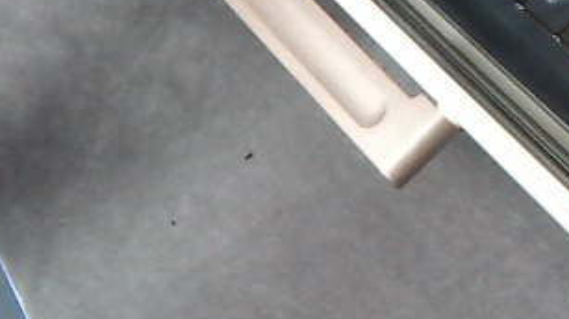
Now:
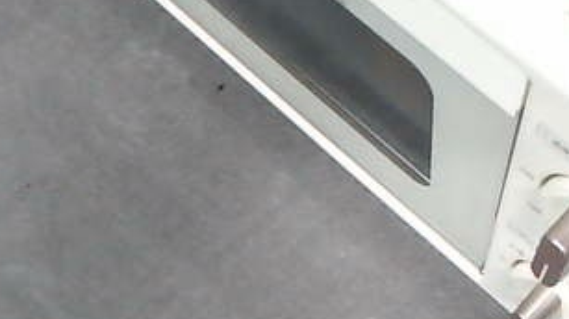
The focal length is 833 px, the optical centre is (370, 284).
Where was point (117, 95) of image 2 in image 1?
hidden
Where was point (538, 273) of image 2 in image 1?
out of view
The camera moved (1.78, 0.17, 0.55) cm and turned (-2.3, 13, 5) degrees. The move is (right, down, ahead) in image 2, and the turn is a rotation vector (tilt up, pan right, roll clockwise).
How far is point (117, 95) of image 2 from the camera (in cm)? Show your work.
In image 1: hidden, so can't triangulate
Estimated depth ~ 43.6 cm
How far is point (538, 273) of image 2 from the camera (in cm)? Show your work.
In image 1: out of view, so can't triangulate
Estimated depth ~ 25.5 cm
